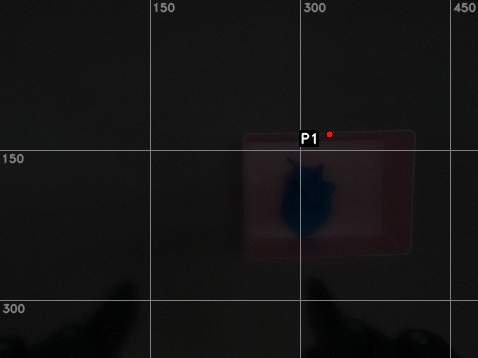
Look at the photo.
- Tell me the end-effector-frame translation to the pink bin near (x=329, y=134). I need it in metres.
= right: 0.184, then up: 0.101, then forward: 0.397
